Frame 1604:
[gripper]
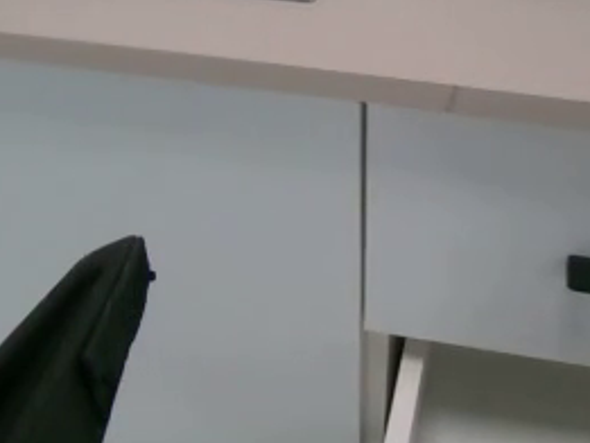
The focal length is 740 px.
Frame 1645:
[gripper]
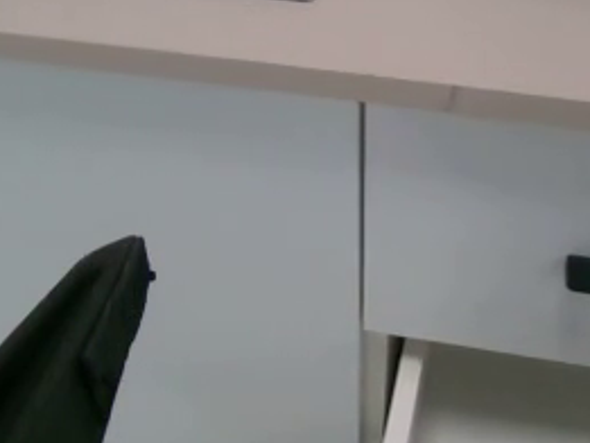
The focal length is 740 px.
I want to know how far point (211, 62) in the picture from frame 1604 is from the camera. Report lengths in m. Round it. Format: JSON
{"result_m": 0.39}

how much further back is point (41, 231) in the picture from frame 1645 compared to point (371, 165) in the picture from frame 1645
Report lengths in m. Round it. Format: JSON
{"result_m": 0.12}

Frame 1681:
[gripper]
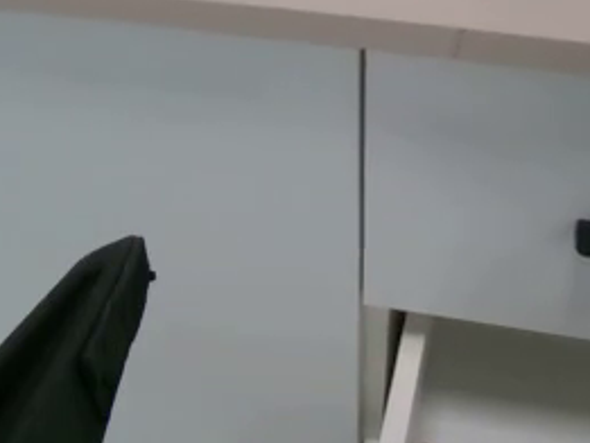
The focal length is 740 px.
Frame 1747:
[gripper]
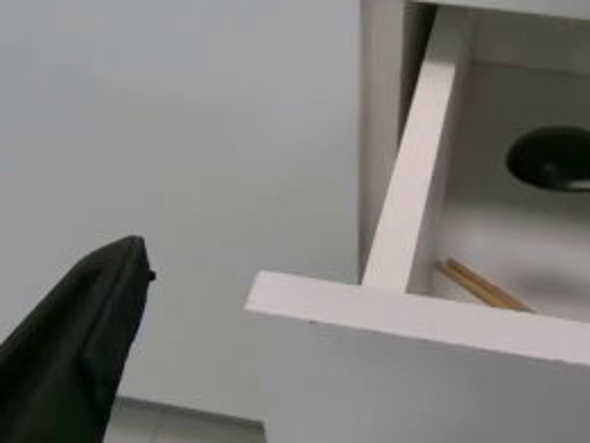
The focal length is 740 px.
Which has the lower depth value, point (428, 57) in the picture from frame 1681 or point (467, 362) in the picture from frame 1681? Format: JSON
{"result": "point (428, 57) in the picture from frame 1681"}

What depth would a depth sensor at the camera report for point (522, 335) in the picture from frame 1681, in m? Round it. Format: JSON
{"result_m": 0.66}

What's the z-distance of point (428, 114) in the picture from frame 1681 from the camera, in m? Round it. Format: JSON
{"result_m": 0.39}

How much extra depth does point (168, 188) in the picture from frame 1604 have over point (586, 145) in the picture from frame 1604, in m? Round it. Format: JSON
{"result_m": 0.10}

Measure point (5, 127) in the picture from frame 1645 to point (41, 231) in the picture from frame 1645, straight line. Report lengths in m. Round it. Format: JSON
{"result_m": 0.09}

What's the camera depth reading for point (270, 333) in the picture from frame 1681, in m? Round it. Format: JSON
{"result_m": 0.54}

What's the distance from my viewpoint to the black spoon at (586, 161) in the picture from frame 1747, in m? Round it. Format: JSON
{"result_m": 0.35}

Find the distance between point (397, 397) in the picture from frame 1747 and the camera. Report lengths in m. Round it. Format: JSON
{"result_m": 0.23}

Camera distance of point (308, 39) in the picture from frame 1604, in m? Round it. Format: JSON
{"result_m": 0.40}

